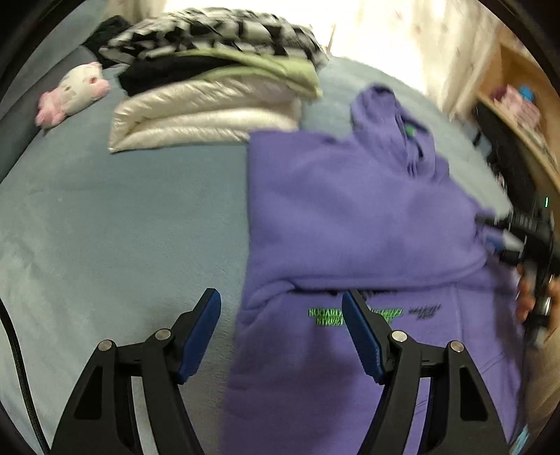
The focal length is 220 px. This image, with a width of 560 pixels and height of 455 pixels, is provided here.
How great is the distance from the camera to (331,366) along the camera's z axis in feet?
0.433

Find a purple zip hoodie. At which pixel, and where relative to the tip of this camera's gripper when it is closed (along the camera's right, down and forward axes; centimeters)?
(349,210), offset (6.6, -6.0, 5.9)

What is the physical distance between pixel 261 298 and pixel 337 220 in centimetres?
9.1

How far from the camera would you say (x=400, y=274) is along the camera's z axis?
0.565ft

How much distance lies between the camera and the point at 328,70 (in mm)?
545

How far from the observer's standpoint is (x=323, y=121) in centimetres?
33.3

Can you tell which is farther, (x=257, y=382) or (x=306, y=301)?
(x=306, y=301)

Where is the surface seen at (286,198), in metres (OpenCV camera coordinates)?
(0.006, -0.033, 0.182)

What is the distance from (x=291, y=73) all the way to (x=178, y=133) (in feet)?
0.530

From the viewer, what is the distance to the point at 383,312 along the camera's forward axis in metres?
0.161

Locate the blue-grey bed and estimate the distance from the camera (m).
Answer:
(122, 217), 0.177 m

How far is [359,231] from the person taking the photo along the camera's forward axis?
0.178 meters

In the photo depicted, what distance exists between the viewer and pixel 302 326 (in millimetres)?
146

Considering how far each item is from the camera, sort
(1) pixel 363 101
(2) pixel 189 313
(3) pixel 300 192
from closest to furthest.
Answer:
(2) pixel 189 313, (3) pixel 300 192, (1) pixel 363 101

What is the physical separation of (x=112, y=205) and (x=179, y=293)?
5.28 inches

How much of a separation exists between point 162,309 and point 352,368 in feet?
0.491

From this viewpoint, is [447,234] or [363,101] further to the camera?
[363,101]

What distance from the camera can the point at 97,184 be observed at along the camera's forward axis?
19.2 cm

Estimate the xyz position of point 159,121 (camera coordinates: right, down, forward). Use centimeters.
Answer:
(-15.9, -15.4, 22.5)

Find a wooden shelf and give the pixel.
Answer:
[506,65]
